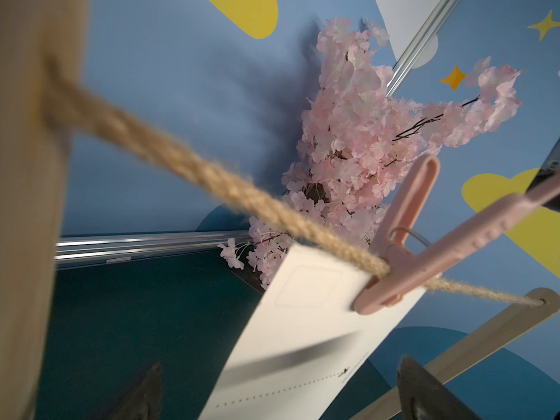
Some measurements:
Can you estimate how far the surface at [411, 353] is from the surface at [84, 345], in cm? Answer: about 77.9 centimeters
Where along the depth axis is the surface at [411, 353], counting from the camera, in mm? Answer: about 664 millimeters
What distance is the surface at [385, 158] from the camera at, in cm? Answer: about 51.7 centimeters
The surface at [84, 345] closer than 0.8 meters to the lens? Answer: yep
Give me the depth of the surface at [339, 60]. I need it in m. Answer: about 0.412 meters
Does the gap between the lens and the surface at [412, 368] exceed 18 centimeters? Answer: nope
